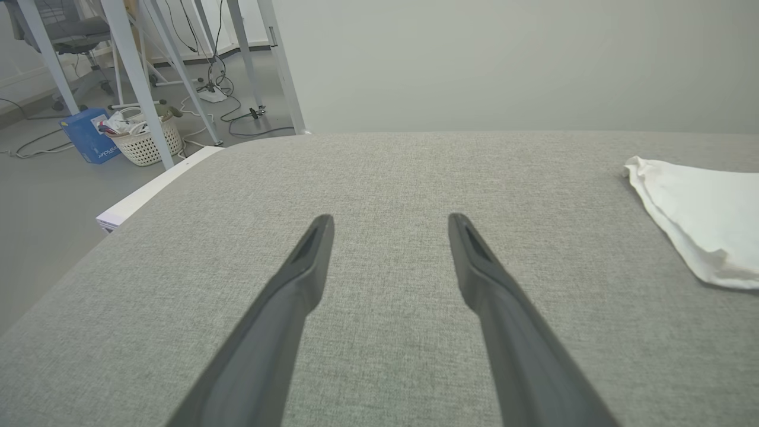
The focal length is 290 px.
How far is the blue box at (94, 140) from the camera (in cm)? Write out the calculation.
True size ≈ 21.0 cm
Edge pixels: (80, 112), (104, 161)
Size in pixels = sqrt((104 - 80)^2 + (161 - 112)^2) = 55 px
Distance = focal length * true size / size in pixels = 290 * 21.0 / 55 = 110.7 cm
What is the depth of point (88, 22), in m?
1.673
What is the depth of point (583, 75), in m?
0.469
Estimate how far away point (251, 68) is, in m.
1.325
